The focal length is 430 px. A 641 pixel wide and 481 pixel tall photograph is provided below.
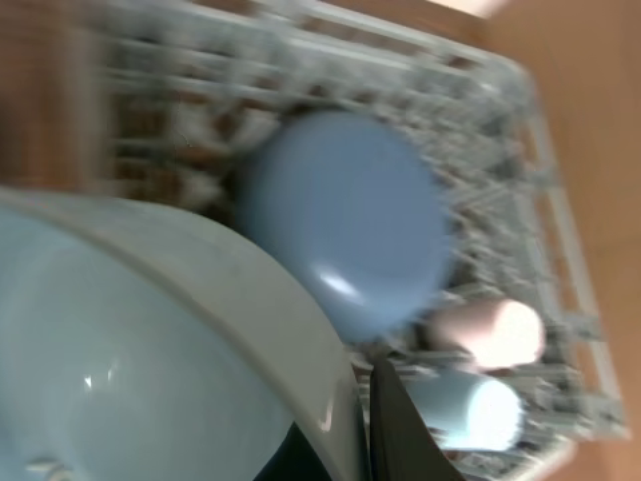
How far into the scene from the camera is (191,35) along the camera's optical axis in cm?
36.9

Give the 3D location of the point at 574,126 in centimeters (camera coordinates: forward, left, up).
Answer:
(59.1, -36.7, 16.5)

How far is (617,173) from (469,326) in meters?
0.335

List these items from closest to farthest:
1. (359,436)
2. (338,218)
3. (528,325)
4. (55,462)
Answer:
(359,436) → (55,462) → (338,218) → (528,325)

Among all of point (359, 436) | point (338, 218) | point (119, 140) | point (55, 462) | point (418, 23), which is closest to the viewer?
point (359, 436)

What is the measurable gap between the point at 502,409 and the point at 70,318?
0.346 m

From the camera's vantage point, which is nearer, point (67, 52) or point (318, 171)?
point (318, 171)

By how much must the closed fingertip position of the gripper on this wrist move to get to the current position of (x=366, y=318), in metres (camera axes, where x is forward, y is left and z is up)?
(0.232, -0.027, -0.025)

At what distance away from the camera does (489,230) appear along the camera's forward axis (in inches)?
21.43

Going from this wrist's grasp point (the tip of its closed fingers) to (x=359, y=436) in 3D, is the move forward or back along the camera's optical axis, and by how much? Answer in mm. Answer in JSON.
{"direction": "back", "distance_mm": 28}

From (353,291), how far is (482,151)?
1.121 feet

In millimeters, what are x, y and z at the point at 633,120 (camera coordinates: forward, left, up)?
(525, -407, 156)

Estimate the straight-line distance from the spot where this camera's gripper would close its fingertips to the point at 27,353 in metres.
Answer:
0.096

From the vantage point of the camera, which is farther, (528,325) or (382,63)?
(382,63)

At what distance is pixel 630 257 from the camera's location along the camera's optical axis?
543 millimetres

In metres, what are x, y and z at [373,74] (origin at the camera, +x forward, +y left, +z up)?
(0.472, -0.059, 0.183)

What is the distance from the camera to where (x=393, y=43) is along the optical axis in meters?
0.442

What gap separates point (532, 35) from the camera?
63.6cm

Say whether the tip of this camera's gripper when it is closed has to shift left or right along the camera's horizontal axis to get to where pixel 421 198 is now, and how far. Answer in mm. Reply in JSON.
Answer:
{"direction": "right", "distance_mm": 80}

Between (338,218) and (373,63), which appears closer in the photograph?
(338,218)

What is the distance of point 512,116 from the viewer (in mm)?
546

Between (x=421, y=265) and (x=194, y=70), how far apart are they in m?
0.263

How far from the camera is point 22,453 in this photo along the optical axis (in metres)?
0.131

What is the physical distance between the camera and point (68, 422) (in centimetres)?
13.4

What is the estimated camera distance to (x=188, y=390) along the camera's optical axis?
0.129m

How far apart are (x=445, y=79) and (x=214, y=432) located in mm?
492

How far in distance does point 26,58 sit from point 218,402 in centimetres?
34.5
